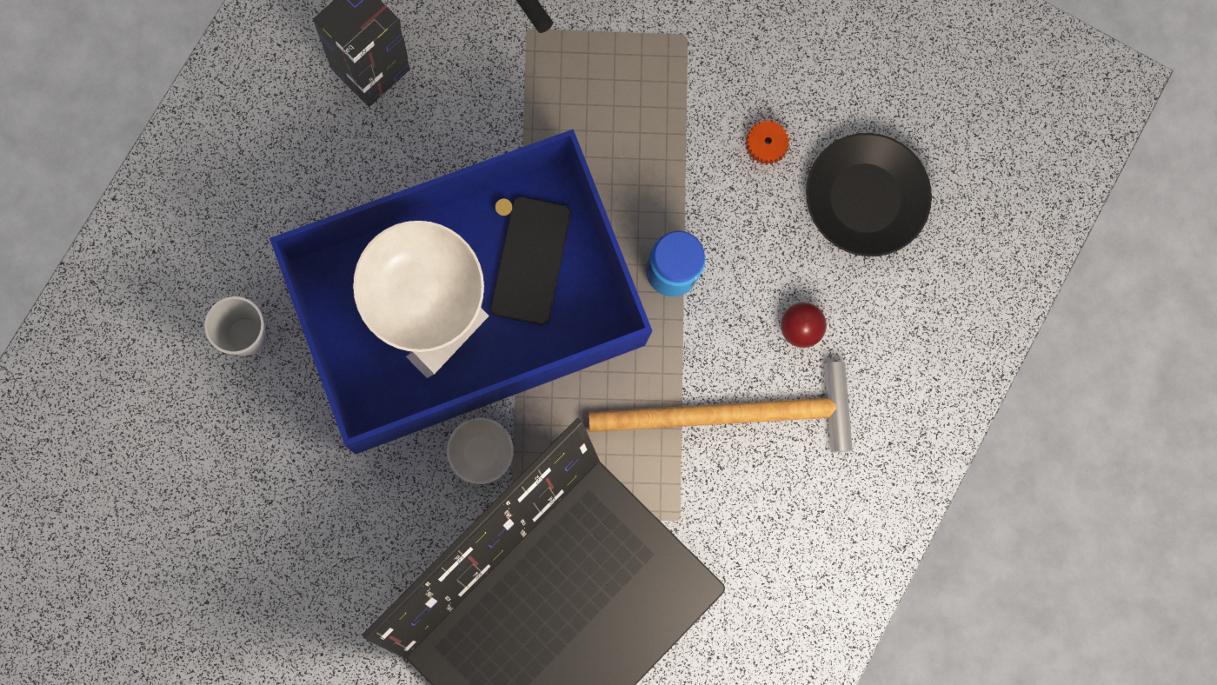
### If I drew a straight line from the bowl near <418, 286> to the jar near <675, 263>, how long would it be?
approx 0.31 m

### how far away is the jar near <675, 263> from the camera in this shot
1.96 m from the camera.

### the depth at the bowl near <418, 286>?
The camera is 1.95 m from the bowl near <418, 286>.

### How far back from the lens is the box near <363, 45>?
Around 1.89 m.

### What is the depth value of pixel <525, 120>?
2.08 m or so.

